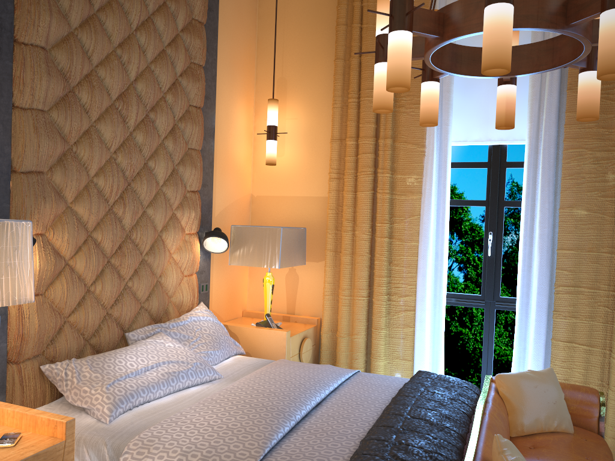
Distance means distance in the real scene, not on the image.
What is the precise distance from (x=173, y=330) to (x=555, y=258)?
2626mm

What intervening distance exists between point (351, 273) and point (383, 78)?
2.10m

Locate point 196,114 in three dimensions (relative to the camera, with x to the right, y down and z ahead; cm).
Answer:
(-77, -88, 367)

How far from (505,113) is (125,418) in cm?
227

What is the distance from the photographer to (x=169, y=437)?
7.20 feet

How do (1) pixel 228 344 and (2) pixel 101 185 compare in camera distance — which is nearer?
(2) pixel 101 185

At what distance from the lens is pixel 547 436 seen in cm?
272

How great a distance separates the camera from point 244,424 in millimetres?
2278

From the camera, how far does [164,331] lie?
3282 millimetres

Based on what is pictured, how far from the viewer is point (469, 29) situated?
1.87 meters

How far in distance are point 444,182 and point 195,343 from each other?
212cm

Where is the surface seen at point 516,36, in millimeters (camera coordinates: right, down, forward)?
(979, -964, 2499)

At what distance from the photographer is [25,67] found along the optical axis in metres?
2.42

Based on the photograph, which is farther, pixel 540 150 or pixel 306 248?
pixel 306 248

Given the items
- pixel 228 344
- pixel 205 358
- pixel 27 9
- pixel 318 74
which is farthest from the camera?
pixel 318 74

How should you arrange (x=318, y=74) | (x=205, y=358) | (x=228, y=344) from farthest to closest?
(x=318, y=74) → (x=228, y=344) → (x=205, y=358)

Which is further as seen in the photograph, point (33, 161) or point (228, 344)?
point (228, 344)

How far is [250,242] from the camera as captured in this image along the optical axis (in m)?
3.89

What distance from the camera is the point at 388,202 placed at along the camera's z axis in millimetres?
4005

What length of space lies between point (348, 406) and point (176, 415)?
0.83 meters

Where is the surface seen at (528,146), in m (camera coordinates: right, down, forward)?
(1.55, -0.67, 3.73)

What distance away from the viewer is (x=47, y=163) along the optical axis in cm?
255

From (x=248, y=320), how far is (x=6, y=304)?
8.83 feet
